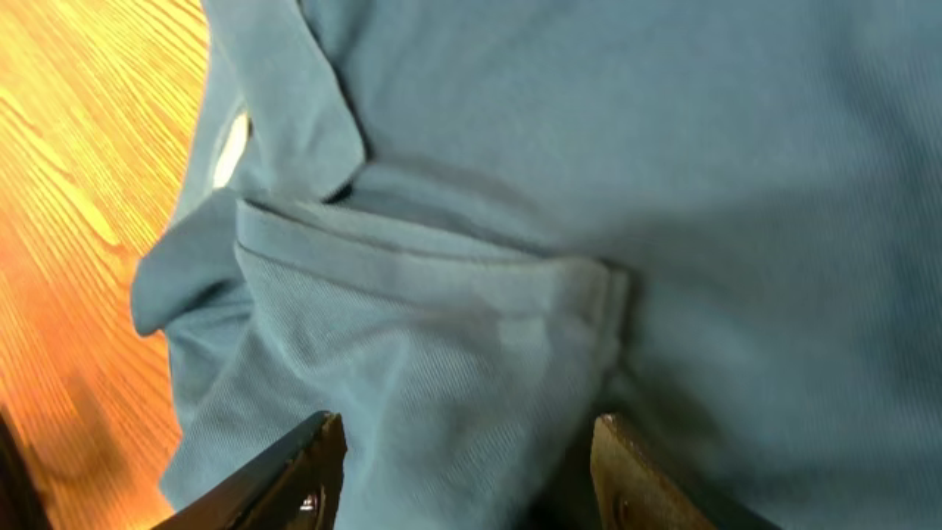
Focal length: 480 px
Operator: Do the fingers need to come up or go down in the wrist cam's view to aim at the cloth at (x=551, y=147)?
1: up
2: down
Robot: 1
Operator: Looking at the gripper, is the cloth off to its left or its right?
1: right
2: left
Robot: 1
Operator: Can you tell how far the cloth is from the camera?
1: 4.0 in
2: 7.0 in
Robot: 2
